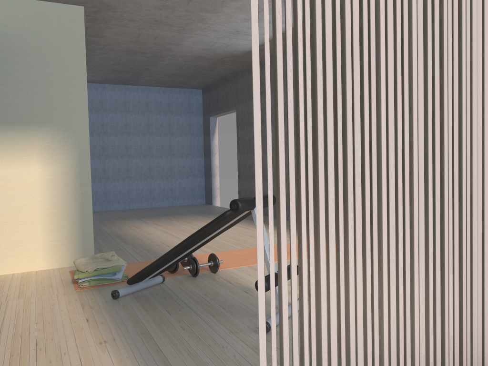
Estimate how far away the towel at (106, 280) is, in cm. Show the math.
Endpoints: (78, 285), (128, 275)
Real size: about 42.7 cm
Size in pixels = sqrt((128 - 78)^2 + (285 - 275)^2) = 51 px
Focal length: about 420 px
Distance from the camera = focal length * real size / size in pixels = 420 * 42.7 / 51 = 351.6 cm
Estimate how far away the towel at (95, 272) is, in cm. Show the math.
Endpoints: (73, 275), (121, 266)
Real size: about 40.5 cm
Size in pixels = sqrt((121 - 73)^2 + (275 - 266)^2) = 49 px
Distance from the camera = focal length * real size / size in pixels = 420 * 40.5 / 49 = 347.1 cm
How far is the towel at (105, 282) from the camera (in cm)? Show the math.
Endpoints: (78, 284), (126, 277)
Real size: about 41.3 cm
Size in pixels = sqrt((126 - 78)^2 + (284 - 277)^2) = 49 px
Distance from the camera = focal length * real size / size in pixels = 420 * 41.3 / 49 = 354.0 cm
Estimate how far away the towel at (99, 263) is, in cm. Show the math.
Endpoints: (76, 268), (122, 259)
Real size: about 40.1 cm
Size in pixels = sqrt((122 - 76)^2 + (268 - 259)^2) = 47 px
Distance from the camera = focal length * real size / size in pixels = 420 * 40.1 / 47 = 358.3 cm
